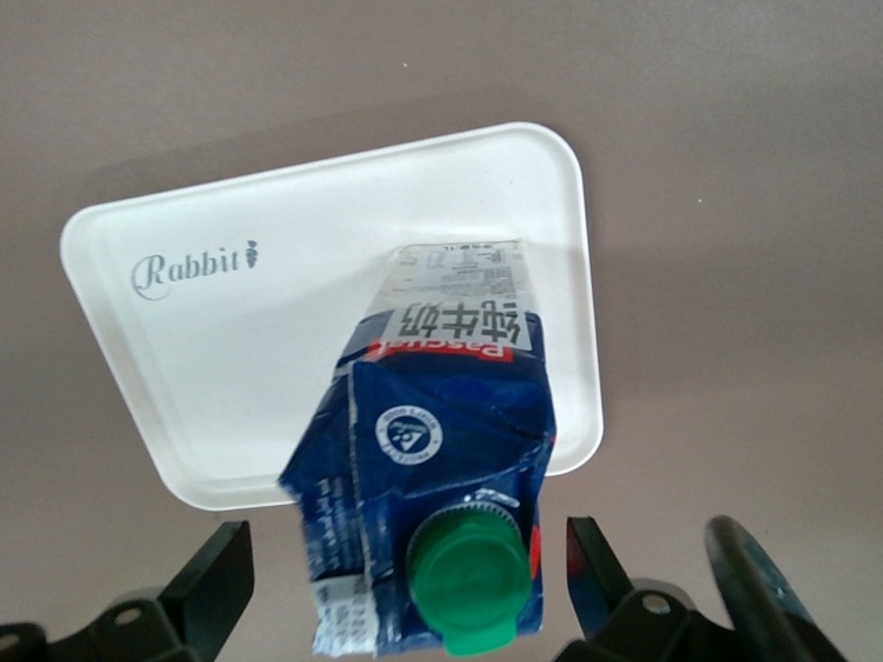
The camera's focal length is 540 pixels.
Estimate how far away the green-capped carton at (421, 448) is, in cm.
13.9
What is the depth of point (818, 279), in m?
0.302
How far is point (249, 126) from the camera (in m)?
0.290
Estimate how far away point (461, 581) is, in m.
0.128
